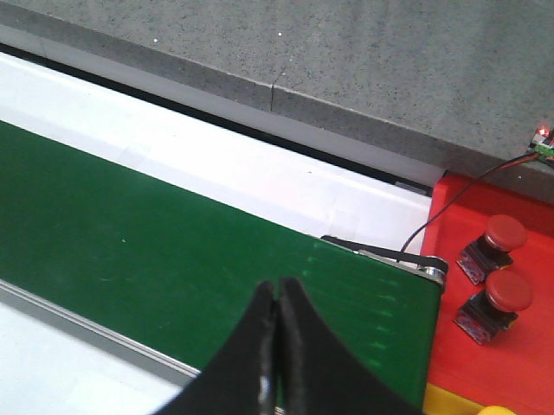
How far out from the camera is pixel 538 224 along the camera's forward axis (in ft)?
1.60

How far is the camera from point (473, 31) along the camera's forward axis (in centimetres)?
61.1

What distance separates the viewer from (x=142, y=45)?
1.734ft

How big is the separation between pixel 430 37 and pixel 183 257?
17.99 inches

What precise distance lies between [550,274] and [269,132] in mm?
363

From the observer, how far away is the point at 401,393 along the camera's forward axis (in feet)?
1.02

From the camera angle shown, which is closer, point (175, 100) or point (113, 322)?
point (113, 322)

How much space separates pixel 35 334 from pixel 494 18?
71.8 centimetres

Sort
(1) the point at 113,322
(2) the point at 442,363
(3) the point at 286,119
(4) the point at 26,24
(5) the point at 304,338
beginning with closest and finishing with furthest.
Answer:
(5) the point at 304,338 < (1) the point at 113,322 < (2) the point at 442,363 < (3) the point at 286,119 < (4) the point at 26,24

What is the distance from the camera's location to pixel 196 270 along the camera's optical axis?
0.36 m

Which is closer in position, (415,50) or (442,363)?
(442,363)

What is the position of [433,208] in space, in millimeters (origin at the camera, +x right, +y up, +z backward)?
(177, -13, -476)

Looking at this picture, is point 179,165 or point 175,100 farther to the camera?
point 175,100

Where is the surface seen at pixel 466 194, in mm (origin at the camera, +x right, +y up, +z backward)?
(224, 3, -501)

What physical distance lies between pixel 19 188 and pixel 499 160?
47.6 cm

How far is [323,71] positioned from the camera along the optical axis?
0.52m

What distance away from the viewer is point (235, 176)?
529 mm

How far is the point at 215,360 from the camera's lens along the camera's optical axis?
7.7cm

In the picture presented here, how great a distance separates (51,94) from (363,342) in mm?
536

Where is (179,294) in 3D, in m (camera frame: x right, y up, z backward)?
(-0.077, -0.079, -0.349)

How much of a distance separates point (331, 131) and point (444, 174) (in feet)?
0.46

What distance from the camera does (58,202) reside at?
399 millimetres

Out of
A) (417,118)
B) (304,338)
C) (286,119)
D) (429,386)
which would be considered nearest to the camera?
(304,338)
